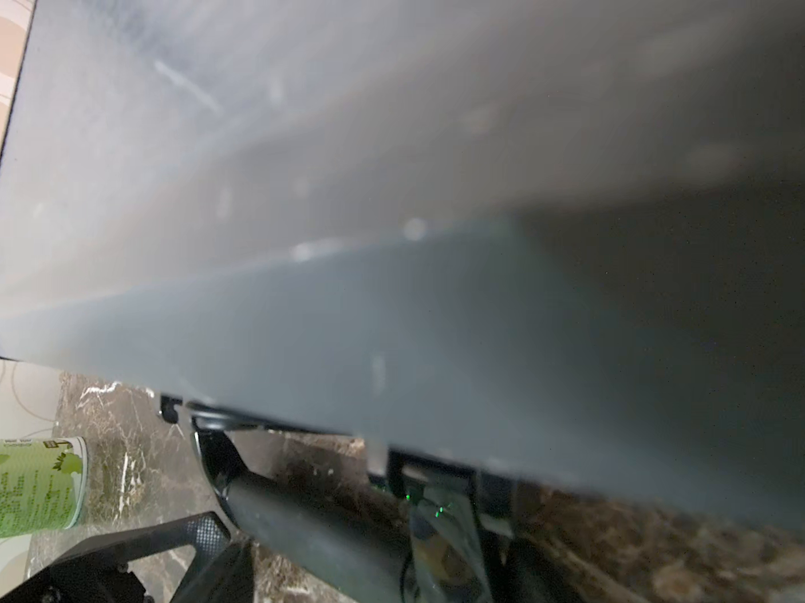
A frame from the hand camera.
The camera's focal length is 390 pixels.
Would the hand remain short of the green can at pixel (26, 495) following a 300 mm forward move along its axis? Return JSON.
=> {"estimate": false}
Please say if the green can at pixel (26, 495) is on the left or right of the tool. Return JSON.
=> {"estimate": "left"}
